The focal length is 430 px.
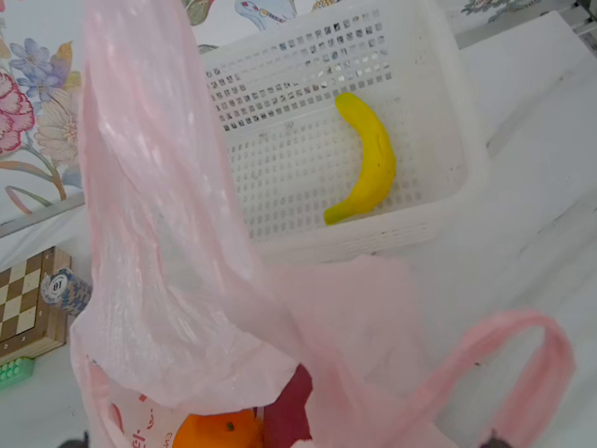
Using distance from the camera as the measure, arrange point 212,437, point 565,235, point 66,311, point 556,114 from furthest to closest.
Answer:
point 66,311 > point 556,114 > point 565,235 > point 212,437

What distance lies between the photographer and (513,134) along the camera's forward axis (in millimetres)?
436

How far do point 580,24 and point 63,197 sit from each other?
28.60 inches

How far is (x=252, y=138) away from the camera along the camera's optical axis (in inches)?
21.61

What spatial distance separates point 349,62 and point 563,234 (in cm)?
27.2

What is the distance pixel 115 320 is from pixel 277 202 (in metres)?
0.29

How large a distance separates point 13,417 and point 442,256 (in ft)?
1.62

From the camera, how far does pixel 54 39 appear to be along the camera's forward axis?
1.577 ft

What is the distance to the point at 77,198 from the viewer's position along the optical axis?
0.66 metres

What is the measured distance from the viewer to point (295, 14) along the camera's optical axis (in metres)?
0.51

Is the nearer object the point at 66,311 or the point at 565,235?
the point at 565,235

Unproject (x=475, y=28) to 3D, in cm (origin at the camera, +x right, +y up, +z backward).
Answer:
(21.8, 22.6, -54.4)

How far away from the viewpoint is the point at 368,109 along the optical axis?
1.523ft

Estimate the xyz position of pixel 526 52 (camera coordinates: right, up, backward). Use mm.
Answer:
(246, 174, -479)

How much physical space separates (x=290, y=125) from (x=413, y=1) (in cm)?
18.6

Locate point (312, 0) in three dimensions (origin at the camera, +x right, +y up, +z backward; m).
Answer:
(0.015, 0.243, -0.503)

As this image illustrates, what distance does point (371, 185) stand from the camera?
0.42m

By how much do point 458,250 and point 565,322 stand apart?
0.10 m

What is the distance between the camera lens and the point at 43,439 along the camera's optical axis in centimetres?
44.8

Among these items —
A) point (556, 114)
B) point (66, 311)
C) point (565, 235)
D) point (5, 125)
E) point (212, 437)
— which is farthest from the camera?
point (5, 125)

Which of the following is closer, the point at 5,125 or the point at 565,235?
the point at 565,235

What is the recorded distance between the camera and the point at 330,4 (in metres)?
0.51
